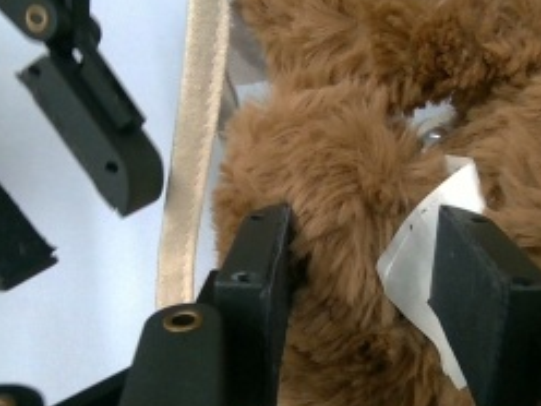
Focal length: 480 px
the spot at <470, 129> depth estimate: 126 millimetres
distance between the spot at <369, 212> and the spot at <470, 129>: 48 millimetres
the spot at <369, 212> or the spot at <101, 343> farther away: the spot at <101, 343>
range the spot at <439, 271> to the white sewn-in label located at <426, 249>: 9 millimetres
